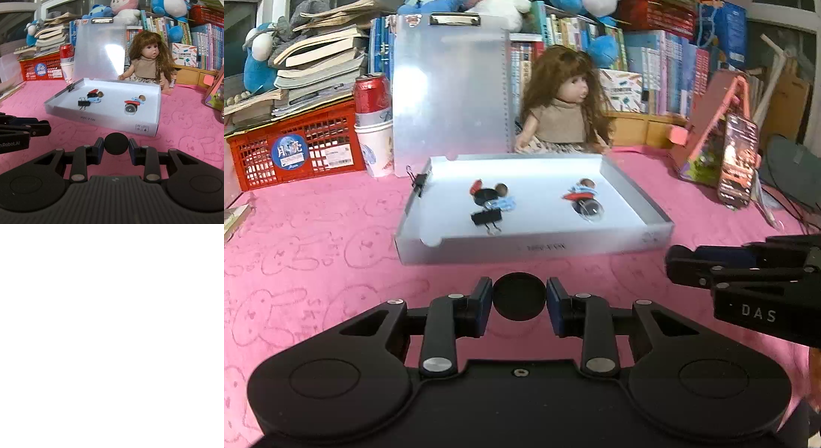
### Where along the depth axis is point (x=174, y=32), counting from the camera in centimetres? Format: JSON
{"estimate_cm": 41.2}

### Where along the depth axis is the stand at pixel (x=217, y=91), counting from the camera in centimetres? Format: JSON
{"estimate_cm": 31.0}

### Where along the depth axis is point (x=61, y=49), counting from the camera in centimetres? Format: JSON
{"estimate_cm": 47.4}

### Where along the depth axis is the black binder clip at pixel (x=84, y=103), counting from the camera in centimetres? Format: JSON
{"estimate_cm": 36.4}

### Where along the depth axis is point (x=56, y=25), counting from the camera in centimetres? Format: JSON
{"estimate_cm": 49.4}

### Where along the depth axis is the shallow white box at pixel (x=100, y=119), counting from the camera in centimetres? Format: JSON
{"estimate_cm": 27.5}

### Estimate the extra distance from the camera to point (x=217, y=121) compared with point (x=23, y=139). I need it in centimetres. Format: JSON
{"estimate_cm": 16.4}

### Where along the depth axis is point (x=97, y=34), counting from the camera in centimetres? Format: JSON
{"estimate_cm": 49.3}

